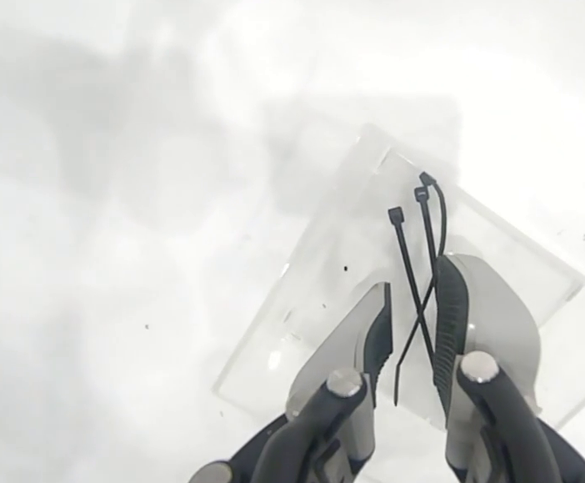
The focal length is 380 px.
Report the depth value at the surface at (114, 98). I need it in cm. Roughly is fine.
Looking through the camera, the surface at (114, 98) is about 16 cm away.

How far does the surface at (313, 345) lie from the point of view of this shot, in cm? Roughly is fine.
In this image, the depth of the surface at (313, 345) is roughly 15 cm.

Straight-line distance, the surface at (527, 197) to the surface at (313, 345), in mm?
The Euclidean distance from the surface at (527, 197) to the surface at (313, 345) measures 100 mm.

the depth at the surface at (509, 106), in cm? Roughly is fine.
The distance between the lens and the surface at (509, 106) is 11 cm.

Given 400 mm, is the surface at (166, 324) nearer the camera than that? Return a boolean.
True

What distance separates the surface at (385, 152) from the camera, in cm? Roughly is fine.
Looking through the camera, the surface at (385, 152) is about 13 cm away.

